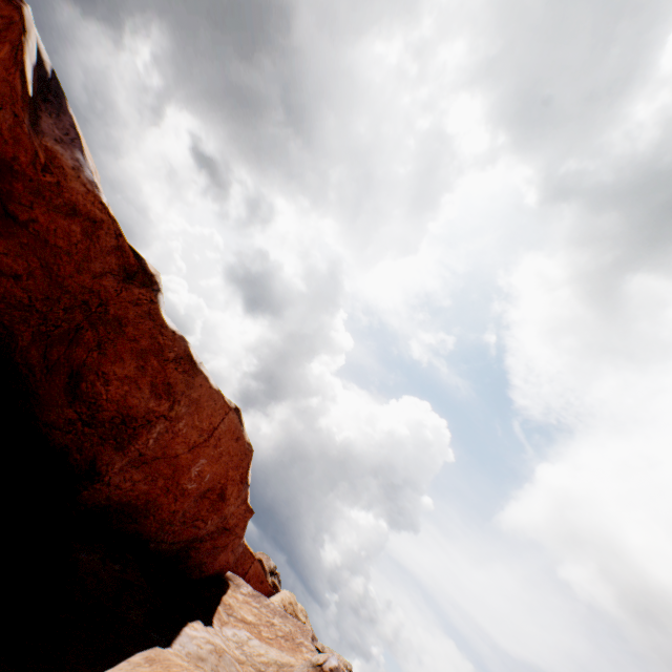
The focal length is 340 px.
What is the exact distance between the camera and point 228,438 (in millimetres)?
19984

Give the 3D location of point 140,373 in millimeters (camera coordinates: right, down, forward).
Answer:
(-9088, 1730, 15594)

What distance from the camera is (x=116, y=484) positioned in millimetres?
17094

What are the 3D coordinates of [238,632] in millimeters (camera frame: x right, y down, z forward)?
(-6459, 19725, 22344)

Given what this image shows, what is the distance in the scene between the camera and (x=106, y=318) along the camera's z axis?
1523cm

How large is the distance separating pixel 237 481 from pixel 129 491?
6.80 m

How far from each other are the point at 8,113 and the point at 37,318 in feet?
25.9

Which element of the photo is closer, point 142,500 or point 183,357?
point 183,357

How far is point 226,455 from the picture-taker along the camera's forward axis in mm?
20469

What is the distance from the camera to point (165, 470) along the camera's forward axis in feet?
59.9

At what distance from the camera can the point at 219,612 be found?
23906mm

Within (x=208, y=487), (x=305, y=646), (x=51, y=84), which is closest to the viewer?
(x=51, y=84)

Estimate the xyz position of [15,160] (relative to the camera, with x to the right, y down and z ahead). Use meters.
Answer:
(-12.23, -6.71, 12.81)

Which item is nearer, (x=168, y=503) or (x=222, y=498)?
(x=168, y=503)

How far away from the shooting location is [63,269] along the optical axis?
1454 centimetres

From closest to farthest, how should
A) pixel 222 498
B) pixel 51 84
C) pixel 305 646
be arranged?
pixel 51 84 < pixel 222 498 < pixel 305 646

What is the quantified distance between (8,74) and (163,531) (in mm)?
23511

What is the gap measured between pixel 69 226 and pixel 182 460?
12493mm

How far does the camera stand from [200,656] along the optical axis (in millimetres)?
14453

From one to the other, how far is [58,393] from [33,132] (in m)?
10.7

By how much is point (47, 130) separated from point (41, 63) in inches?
112

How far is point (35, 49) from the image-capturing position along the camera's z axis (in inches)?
518

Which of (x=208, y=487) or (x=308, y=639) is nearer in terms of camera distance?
(x=208, y=487)
